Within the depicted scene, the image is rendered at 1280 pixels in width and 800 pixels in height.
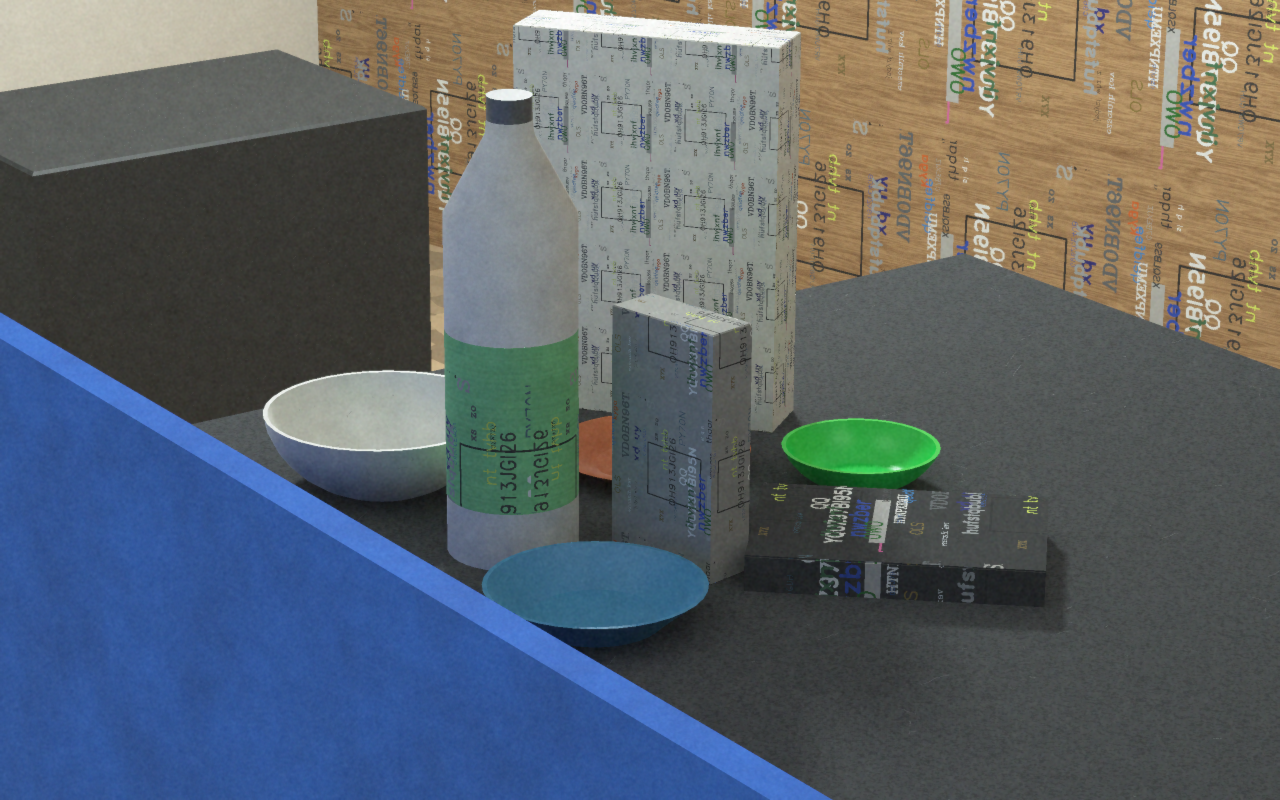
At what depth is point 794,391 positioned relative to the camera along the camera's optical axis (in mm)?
2531

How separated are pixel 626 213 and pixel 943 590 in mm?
433

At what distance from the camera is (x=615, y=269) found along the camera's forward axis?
8.021ft

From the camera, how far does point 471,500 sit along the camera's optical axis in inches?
86.04

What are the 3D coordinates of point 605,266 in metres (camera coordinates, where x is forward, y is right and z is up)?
(2.447, -0.025, 0.098)

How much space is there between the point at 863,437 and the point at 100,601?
74.7 centimetres

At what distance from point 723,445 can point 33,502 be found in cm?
49.3

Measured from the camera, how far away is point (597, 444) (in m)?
2.398

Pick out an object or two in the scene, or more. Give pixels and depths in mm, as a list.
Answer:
- bowl (860, 452): 2383 mm
- bottle (510, 345): 2141 mm

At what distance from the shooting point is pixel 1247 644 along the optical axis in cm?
208.7

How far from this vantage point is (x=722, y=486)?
2157mm

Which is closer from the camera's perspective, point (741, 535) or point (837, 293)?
point (741, 535)

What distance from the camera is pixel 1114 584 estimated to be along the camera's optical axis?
2178 millimetres

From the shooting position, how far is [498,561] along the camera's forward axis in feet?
7.191

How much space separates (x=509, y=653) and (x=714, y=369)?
0.690m

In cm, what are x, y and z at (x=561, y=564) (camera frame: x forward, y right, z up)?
(216.4, -5.1, -10.7)

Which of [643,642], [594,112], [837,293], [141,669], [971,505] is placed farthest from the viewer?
[837,293]

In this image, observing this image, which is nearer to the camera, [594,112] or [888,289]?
[594,112]
